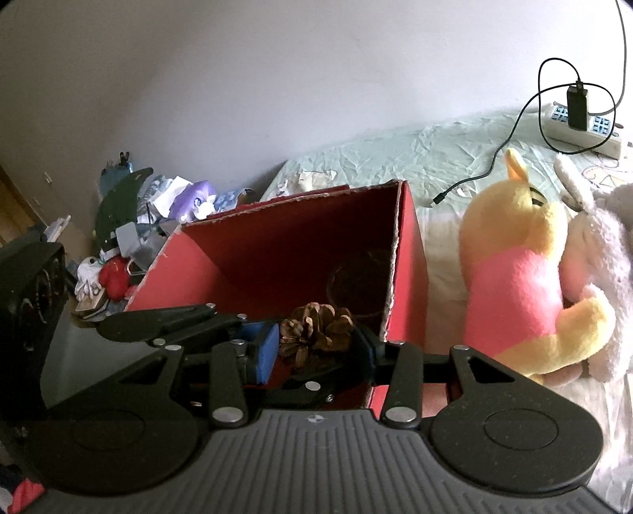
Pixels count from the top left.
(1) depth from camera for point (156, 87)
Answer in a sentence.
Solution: It's about 61.4 cm away.
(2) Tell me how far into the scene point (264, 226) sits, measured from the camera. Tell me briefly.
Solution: 31.5 cm, roughly.
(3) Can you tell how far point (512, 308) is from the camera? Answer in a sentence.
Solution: I'd say 13.6 cm.
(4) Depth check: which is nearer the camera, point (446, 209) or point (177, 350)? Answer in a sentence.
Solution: Point (177, 350) is nearer.
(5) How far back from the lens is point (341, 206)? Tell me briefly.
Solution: About 26.5 cm.
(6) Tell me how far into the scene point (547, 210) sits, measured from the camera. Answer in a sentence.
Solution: Point (547, 210) sits about 14.3 cm away.
